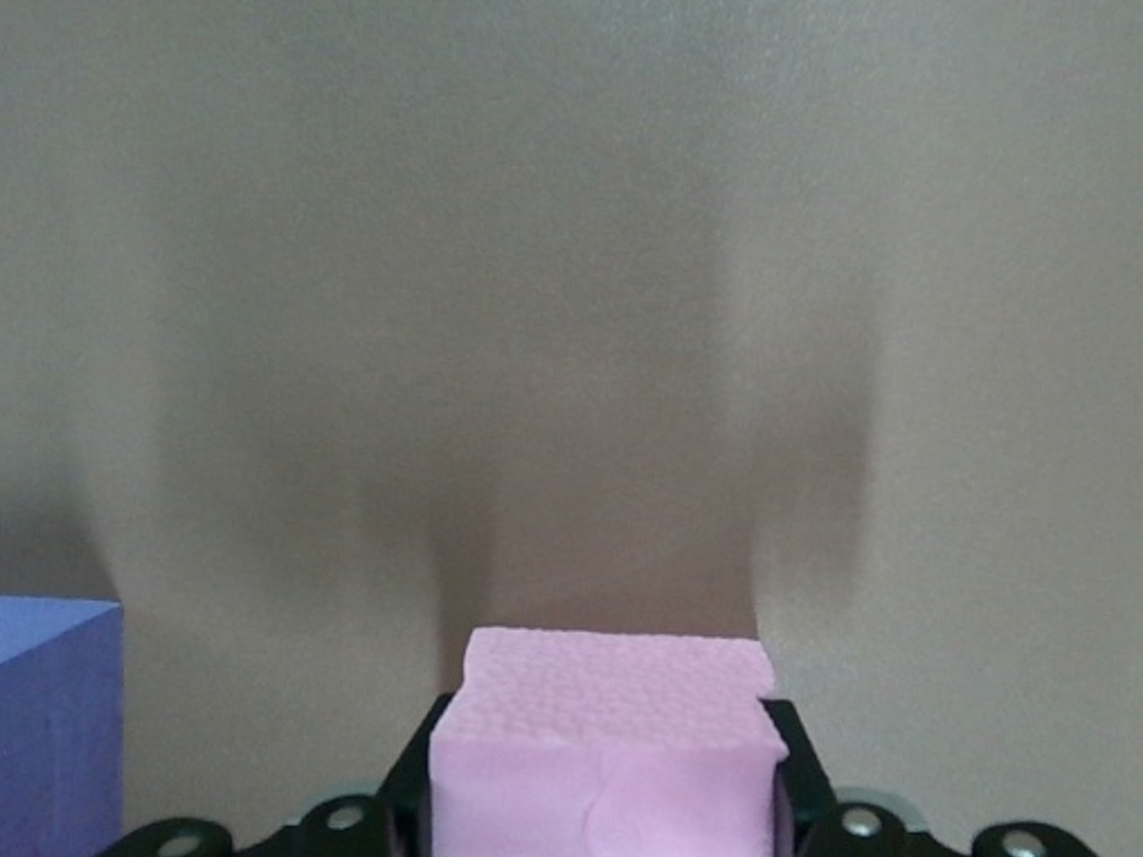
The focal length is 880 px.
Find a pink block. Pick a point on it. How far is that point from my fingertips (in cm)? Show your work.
Where the fingertips would meet: at (616, 773), depth ≈ 16.4 cm
Pink block: at (601, 761), depth ≈ 12.6 cm
Forward = object depth - fingertip depth = 12.6 - 16.4 = -3.8 cm
Right of the fingertips ≈ 0.0 cm
Down from the fingertips ≈ -1.6 cm
Distance = sqrt(forward^2 + right^2 + down^2) = sqrt((-3.8)^2 + 0.0^2 + (-1.6)^2) = 4.1 cm
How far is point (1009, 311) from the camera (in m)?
0.179
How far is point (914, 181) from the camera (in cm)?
17.5
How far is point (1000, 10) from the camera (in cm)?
17.2
